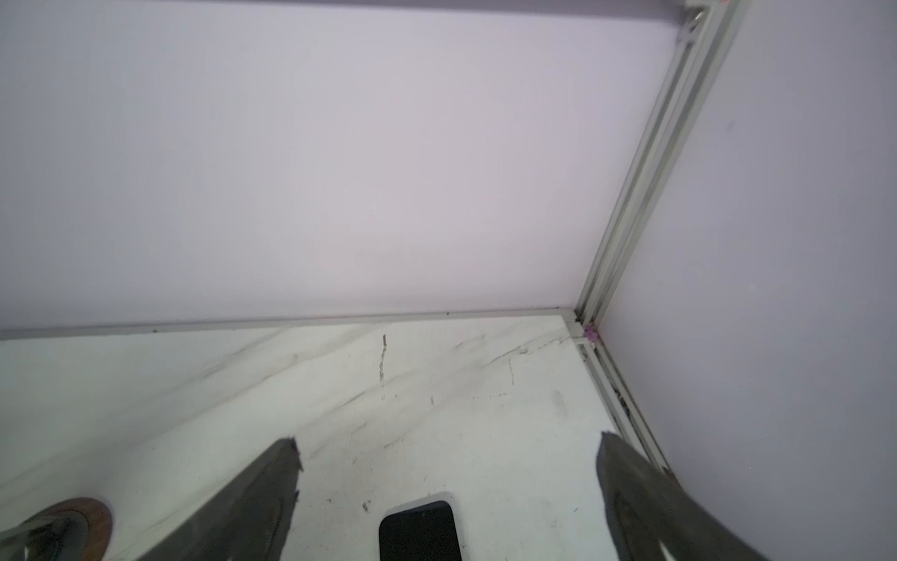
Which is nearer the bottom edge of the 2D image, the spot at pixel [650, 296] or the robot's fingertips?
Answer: the robot's fingertips
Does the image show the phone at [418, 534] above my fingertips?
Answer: no
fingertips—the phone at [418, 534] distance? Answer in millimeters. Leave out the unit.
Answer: 255
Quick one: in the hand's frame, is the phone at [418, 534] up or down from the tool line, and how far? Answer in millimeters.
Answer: 236 down
